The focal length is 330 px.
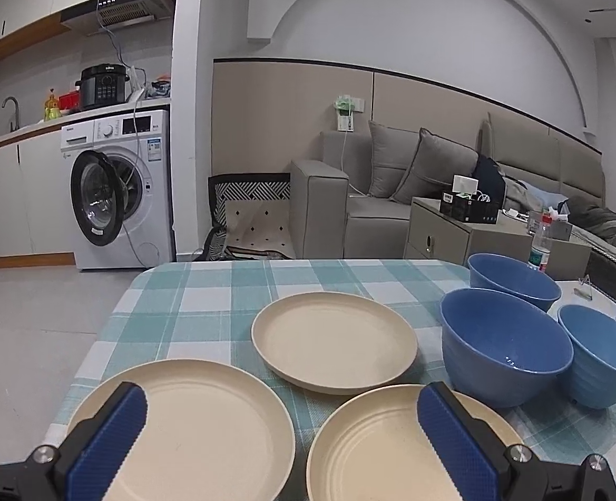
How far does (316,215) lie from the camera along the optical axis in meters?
1.41

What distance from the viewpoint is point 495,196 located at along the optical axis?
152.1 cm

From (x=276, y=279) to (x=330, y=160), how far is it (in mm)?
1539

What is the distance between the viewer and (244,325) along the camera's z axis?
1.352ft

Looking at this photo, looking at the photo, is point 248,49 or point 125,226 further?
point 248,49

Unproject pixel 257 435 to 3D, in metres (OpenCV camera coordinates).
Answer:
(-0.041, 0.155, 0.238)

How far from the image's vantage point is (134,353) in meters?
0.33

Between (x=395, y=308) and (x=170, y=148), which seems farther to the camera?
(x=170, y=148)

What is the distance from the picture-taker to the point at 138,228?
1.50 metres

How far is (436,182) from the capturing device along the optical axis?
1634 mm

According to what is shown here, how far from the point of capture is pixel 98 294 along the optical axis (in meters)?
1.31

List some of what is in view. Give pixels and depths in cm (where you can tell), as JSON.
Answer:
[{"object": "grey sofa", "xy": [391, 193], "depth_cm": 185.5}, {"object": "washing machine", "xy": [117, 193], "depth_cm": 121.5}, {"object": "big dark bowl", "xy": [504, 356]}, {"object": "lighter bowl", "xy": [604, 356]}, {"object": "checked tablecloth", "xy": [201, 304], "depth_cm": 45.4}]

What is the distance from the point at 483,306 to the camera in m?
0.36

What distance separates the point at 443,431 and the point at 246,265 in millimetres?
542

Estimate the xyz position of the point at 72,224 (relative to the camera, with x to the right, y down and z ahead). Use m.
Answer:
(-1.258, -0.182, 1.407)

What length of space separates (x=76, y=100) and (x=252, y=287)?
1992mm

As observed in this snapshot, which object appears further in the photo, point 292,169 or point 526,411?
point 292,169

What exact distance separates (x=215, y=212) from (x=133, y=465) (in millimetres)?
1974
